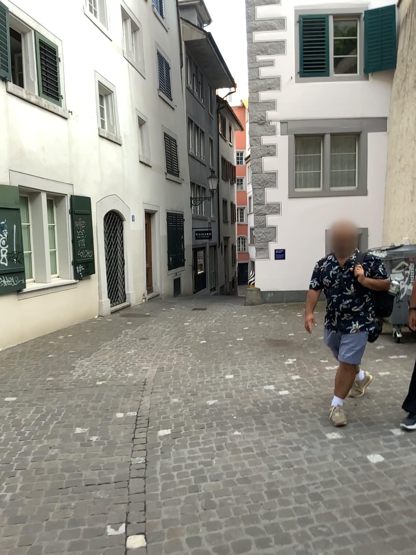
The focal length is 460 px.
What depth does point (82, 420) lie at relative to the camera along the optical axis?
13.5 ft

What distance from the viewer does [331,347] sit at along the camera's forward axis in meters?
3.77

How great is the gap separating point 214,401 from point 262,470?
1.47 m

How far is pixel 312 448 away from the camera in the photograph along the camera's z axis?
3227 mm

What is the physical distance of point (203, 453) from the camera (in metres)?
3.33

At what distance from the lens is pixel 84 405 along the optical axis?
4.53 m

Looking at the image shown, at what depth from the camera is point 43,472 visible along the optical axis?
3.15 m

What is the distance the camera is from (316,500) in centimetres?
258

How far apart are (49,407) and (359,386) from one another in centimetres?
295

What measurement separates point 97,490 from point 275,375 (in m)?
2.51

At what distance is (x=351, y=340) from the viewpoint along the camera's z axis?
374 cm

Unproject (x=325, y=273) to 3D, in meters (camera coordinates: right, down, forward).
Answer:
(0.98, 0.01, 3.85)

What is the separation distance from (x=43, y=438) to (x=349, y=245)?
293cm

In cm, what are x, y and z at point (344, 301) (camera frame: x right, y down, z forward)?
(112, 24, 374)

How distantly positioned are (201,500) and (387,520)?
1.01 m

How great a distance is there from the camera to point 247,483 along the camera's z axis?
2834mm

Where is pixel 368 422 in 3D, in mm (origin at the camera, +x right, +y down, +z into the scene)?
(1257, 1180, 3596)
